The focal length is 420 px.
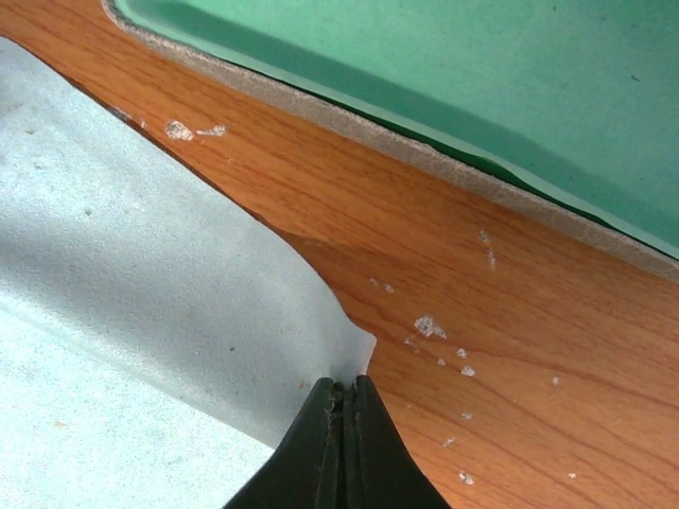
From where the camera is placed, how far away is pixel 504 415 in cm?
11.4

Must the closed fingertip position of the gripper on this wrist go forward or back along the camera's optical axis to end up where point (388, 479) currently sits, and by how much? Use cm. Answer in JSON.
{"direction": "back", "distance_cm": 4.0}

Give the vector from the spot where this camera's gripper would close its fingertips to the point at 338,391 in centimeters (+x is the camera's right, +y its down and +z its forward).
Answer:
(-0.2, -0.1, -0.2)

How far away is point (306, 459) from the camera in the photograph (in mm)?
60

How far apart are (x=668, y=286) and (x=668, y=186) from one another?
27mm

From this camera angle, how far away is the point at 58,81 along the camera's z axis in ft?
0.336

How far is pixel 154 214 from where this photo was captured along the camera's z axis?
0.348 feet

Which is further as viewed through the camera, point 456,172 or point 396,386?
point 396,386

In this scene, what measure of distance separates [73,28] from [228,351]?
0.293 feet

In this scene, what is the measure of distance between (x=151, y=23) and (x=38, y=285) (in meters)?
0.071

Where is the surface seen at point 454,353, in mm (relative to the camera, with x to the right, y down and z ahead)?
(31, 27, 111)

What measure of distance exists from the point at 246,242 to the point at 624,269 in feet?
0.327

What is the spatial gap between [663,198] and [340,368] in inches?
3.68

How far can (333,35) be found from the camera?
10.1 centimetres

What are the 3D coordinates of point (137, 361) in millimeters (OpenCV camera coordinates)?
(-53, 28, 108)

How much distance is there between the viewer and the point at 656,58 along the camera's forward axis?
102 mm

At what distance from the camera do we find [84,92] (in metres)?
0.103

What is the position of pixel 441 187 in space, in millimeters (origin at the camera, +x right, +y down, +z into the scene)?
(26, -17, 106)

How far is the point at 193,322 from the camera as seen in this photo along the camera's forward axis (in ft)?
0.353

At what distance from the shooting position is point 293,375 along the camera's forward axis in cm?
10.6

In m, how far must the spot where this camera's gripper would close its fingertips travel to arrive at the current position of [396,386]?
0.022

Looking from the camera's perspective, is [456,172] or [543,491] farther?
[543,491]

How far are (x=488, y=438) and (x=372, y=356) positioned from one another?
40 millimetres

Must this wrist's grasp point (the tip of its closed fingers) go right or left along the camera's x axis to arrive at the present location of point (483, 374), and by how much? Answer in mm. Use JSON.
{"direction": "right", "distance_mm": 38}
